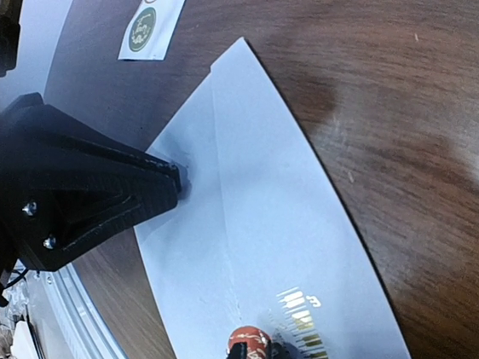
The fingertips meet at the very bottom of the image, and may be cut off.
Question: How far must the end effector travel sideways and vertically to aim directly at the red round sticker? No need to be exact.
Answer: left: 3 millimetres; up: 2 millimetres

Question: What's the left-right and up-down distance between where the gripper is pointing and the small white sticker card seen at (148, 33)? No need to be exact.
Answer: left: 69 millimetres; up: 124 millimetres

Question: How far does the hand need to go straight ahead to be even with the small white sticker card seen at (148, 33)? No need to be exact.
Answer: 124 millimetres

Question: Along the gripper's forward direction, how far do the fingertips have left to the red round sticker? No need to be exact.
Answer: 8 millimetres

